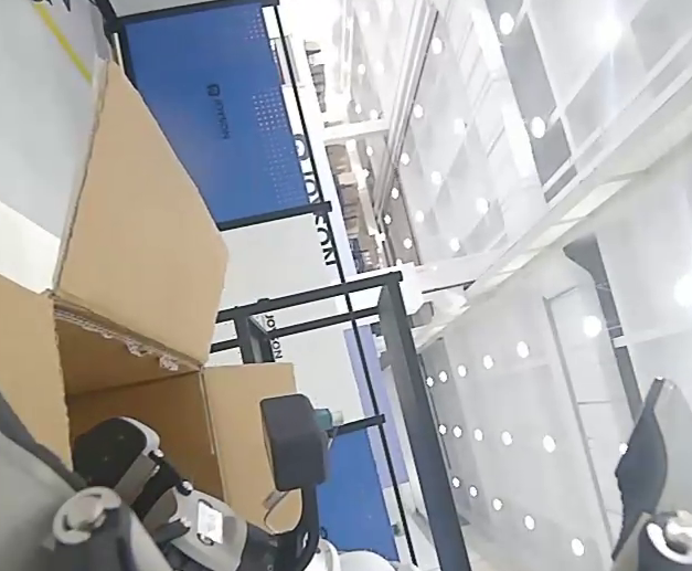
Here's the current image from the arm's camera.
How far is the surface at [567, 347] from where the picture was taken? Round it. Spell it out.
Five hundred sixty-four centimetres
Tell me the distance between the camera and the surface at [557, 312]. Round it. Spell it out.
Five hundred seventy-six centimetres
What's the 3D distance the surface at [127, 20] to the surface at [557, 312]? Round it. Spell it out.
Four hundred seventy-two centimetres
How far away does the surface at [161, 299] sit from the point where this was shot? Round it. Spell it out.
Thirty-seven centimetres
